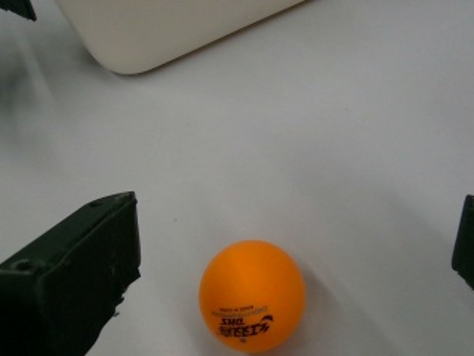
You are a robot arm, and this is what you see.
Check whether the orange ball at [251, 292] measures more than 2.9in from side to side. No.
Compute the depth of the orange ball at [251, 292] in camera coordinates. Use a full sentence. The distance between the lens and the orange ball at [251, 292] is 4.2in.
